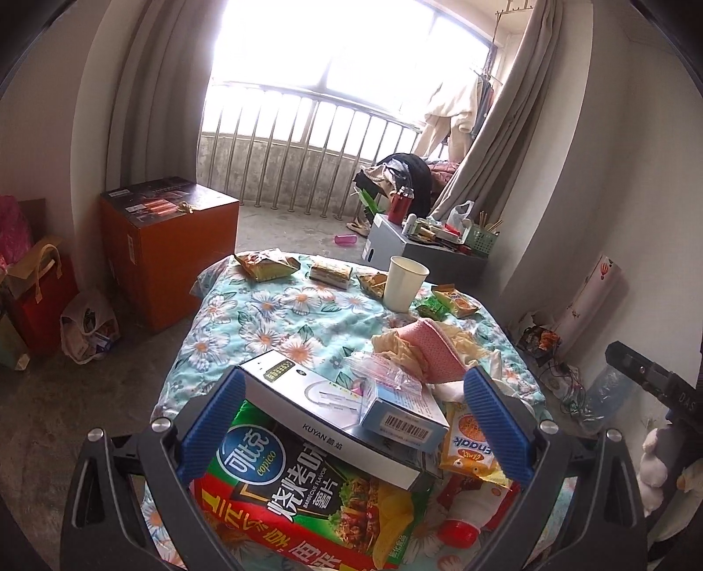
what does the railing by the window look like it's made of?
It looks like metal.
the depth at the floral-covered table at (290,325)?
About 0.383 metres.
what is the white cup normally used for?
It's for holding drinks.
Say the depth of the grey box at (321,422).
About 0.208 metres.
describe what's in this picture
A gripper with blue pads is over a cluttered table with a flowered cloth, holding snack bags, boxes and a cup, in a room with a bright window and curtains behind.
farther from camera: the green chip bag at (308,505) than the orange box at (167,245)?
No.
